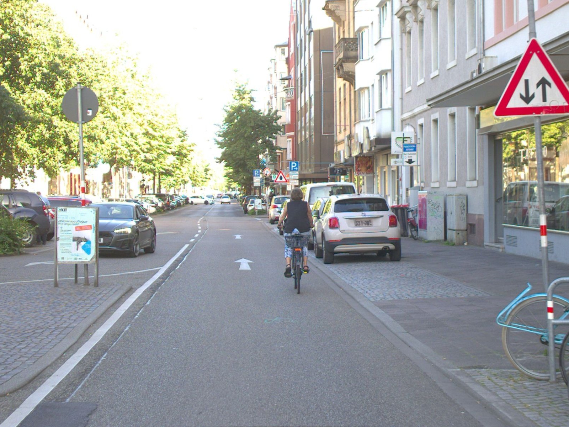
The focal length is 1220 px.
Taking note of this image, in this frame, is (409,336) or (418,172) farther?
(418,172)

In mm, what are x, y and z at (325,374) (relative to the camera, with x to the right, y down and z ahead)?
(360, 1417, 10794)

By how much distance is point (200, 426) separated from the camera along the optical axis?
326 inches

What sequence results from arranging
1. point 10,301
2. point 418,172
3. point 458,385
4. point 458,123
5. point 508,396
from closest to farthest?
point 508,396 → point 458,385 → point 10,301 → point 458,123 → point 418,172

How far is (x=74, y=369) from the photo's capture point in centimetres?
1085

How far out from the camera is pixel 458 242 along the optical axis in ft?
113

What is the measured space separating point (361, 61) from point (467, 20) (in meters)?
25.5

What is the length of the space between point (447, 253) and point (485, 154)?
422cm

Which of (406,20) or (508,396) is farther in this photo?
(406,20)

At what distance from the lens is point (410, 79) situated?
46.6 m

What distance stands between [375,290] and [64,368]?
9989 millimetres

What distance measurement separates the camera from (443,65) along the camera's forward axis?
39262mm

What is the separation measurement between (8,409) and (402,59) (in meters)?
40.0

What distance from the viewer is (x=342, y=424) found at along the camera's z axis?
839 centimetres

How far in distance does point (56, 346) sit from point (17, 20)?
28.3 metres

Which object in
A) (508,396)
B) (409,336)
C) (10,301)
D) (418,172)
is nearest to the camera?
(508,396)

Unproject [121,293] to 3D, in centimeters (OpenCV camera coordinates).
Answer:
(-249, 121, 1863)

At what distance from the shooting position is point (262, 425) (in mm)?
8406

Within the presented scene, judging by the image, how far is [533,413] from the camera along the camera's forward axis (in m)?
8.92

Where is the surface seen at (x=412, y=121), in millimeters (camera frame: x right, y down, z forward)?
(4853, -3456, 46137)

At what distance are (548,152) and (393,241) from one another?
399 cm

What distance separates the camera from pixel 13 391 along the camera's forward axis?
368 inches

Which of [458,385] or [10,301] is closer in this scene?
[458,385]
